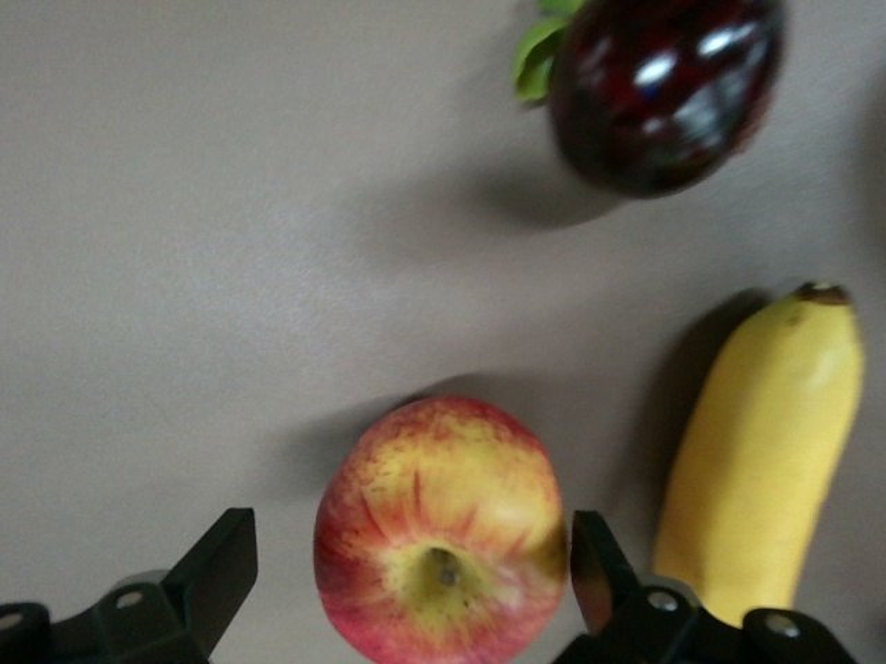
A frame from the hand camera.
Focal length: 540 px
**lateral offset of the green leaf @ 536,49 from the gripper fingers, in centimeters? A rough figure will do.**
Right: 3 cm

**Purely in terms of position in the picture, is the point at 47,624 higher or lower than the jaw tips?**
Lower

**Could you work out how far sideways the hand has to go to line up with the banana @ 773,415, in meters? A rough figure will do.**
Right: 0.10 m

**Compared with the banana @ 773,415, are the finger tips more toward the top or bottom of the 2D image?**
Bottom

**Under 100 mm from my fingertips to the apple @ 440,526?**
Yes

